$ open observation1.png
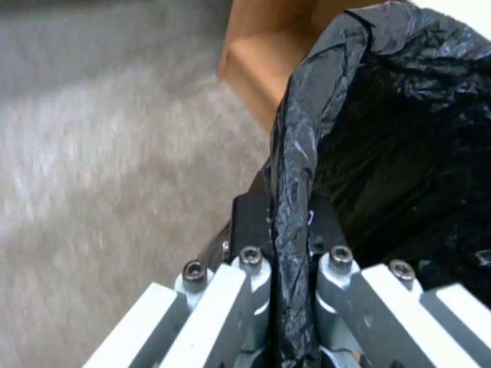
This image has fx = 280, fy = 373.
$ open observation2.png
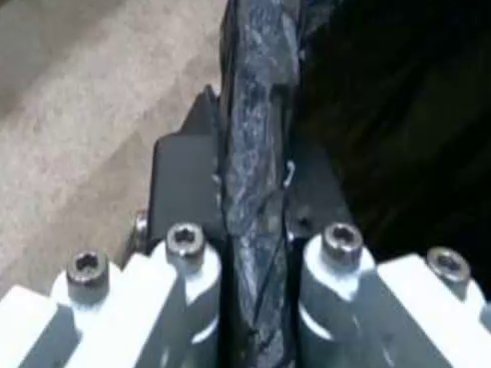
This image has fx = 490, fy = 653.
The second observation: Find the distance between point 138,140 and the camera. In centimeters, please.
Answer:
62 cm
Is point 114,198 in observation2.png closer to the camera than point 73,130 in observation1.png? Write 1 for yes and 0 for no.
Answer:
0
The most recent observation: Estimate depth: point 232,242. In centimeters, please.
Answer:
10 cm
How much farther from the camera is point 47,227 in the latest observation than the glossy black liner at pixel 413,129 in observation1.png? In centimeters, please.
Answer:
34 cm
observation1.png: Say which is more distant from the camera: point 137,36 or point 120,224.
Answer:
point 137,36
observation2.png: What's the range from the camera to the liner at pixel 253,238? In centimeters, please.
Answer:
10 cm
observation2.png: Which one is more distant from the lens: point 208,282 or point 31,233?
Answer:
point 31,233
